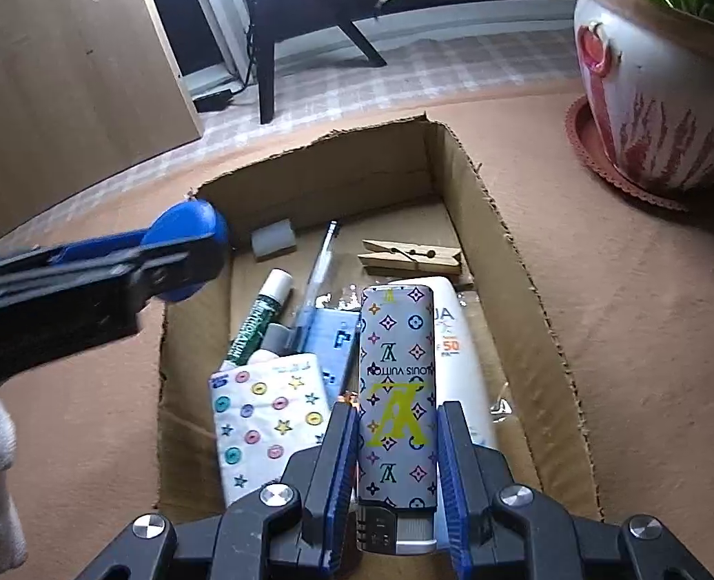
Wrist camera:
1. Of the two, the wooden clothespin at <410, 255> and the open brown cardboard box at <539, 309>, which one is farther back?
the wooden clothespin
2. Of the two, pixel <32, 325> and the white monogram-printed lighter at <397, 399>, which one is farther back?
the white monogram-printed lighter at <397, 399>
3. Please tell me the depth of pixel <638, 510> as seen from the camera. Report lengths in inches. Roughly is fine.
6 inches
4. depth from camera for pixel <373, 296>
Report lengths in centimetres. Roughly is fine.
13 centimetres
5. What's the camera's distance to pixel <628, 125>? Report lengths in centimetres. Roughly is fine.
21 centimetres
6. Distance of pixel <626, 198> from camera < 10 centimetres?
no
